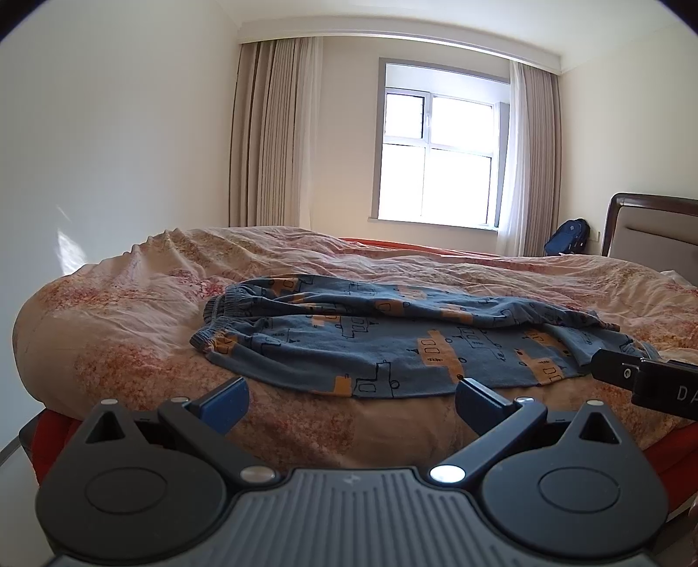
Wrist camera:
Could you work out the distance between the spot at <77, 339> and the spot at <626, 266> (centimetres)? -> Approx. 115.6 cm.
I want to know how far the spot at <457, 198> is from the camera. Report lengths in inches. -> Approx. 138.4 in.
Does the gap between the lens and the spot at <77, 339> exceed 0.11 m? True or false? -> True.
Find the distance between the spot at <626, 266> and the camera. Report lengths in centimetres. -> Approx. 65.2 cm.
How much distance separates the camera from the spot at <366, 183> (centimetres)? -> Approx. 287.1 cm.
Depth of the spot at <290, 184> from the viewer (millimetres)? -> Approx. 2730 mm.
